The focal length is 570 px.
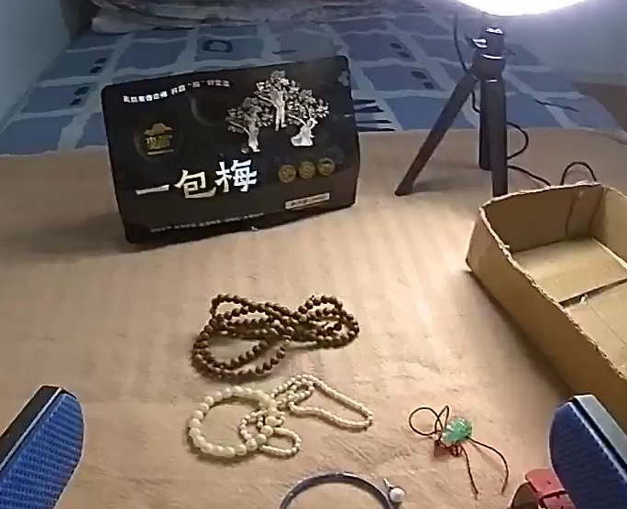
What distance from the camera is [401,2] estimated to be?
137.9cm

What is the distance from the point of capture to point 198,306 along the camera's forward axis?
1.501ft

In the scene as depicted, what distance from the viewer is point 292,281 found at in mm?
485

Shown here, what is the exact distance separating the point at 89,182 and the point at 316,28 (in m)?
0.71

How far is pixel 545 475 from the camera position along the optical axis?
11.37 inches

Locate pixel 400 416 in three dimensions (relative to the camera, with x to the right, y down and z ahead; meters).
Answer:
(0.059, 0.111, 0.375)

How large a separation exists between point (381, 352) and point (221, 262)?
171 mm

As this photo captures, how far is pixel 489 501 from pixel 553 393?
10.7 cm

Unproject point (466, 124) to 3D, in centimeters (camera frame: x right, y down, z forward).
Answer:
(22.0, -18.5, 77.8)

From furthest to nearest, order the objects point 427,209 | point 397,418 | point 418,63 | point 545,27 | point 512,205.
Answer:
1. point 545,27
2. point 418,63
3. point 427,209
4. point 512,205
5. point 397,418

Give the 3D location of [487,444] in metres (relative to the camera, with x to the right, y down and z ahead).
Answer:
(0.117, 0.129, 0.355)

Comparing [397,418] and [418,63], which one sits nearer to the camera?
[397,418]

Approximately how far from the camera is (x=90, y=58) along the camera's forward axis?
101.7 centimetres

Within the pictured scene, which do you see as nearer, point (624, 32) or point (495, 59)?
point (495, 59)

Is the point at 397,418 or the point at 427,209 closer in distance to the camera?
the point at 397,418

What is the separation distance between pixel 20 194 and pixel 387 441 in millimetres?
479

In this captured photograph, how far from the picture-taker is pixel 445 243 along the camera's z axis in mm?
535

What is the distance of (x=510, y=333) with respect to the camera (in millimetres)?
436

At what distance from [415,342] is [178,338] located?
0.604ft

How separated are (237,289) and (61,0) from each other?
93.9 centimetres

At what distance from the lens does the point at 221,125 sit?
1.638ft

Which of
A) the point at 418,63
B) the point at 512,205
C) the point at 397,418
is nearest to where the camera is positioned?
the point at 397,418

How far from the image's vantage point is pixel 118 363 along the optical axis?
0.41 m
